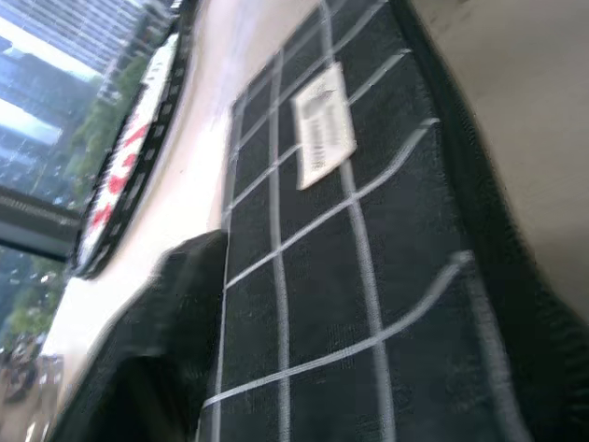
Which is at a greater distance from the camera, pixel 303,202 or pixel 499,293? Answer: Pixel 303,202 is deeper.
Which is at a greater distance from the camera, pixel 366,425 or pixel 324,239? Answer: Pixel 324,239 is deeper.
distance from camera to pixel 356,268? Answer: That's 83 mm.
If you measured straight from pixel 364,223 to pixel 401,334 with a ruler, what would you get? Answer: My estimate is 27 mm.
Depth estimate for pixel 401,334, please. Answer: 68 mm from the camera.
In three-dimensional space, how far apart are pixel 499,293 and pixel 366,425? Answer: I'd say 34 mm.
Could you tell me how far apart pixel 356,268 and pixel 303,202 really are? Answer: roughly 29 mm
